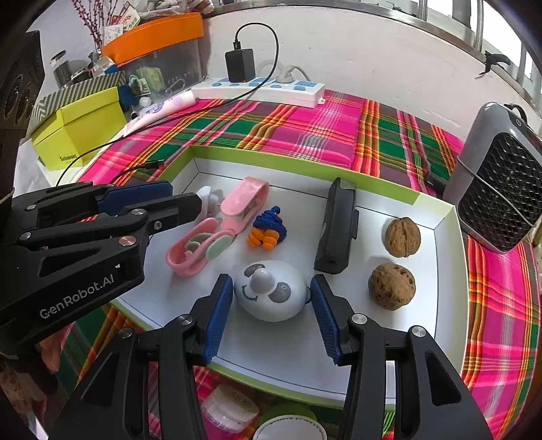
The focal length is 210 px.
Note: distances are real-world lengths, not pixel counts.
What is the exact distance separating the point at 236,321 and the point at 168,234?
0.301 feet

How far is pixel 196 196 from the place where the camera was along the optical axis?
124 millimetres

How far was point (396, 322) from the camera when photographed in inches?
4.31

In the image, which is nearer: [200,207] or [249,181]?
[200,207]

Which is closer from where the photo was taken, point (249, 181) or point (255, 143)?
point (249, 181)

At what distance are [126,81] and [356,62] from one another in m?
0.555

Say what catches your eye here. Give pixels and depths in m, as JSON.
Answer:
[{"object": "slim case", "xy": [335, 227], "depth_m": 0.124}, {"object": "panda toy", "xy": [271, 294], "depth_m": 0.104}, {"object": "shallow box", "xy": [437, 217], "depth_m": 0.133}, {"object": "clip", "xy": [217, 234], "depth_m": 0.137}]

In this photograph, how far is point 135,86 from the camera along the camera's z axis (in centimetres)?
35.5

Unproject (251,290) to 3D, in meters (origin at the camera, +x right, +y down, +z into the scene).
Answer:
(-0.010, 0.034, 0.108)

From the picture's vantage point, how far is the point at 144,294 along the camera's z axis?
129 millimetres

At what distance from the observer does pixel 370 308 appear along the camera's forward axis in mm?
118

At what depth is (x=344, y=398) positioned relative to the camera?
86mm

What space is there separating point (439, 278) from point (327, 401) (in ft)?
0.409

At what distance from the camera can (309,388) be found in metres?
0.093

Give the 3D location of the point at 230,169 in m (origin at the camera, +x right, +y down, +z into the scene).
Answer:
(-0.035, -0.051, 0.177)

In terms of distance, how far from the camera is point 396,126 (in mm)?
260

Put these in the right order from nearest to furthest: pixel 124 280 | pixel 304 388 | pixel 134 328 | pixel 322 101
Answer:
pixel 124 280, pixel 304 388, pixel 134 328, pixel 322 101

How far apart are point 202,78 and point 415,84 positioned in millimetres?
530
